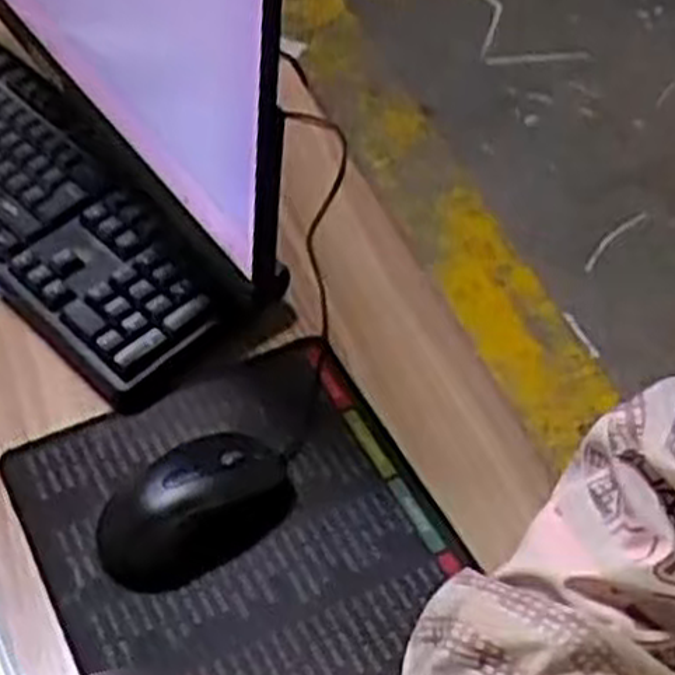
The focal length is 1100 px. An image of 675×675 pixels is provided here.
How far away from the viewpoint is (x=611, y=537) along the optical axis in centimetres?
33.3

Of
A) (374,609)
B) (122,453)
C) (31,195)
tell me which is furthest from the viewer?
(31,195)

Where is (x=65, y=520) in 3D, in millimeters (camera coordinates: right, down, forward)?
(-151, 103, 611)

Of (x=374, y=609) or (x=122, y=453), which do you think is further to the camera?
(x=122, y=453)

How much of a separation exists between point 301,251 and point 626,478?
44.5 cm

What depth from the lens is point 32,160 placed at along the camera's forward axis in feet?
2.565

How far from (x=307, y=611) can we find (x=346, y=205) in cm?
31.3

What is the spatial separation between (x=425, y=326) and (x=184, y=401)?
0.551 ft

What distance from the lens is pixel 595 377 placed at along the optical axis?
154.9 cm

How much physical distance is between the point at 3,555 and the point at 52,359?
139mm

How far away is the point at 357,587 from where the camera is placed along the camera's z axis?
0.568 metres

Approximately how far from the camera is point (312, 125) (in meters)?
0.847

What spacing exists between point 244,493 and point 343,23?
178.1 cm

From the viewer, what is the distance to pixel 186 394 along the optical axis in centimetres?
65.2

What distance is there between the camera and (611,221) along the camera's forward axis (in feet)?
6.657

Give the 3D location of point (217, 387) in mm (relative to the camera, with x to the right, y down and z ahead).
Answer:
(-70, 31, 655)

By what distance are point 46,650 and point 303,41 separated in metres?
1.951

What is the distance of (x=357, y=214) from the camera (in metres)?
0.769

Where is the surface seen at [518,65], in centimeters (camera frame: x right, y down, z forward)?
(33.8, -49.4, 209.7)

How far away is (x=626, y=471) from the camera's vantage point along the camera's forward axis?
1.090ft

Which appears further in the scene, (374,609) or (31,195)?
(31,195)

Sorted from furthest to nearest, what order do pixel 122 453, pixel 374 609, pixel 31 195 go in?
pixel 31 195
pixel 122 453
pixel 374 609
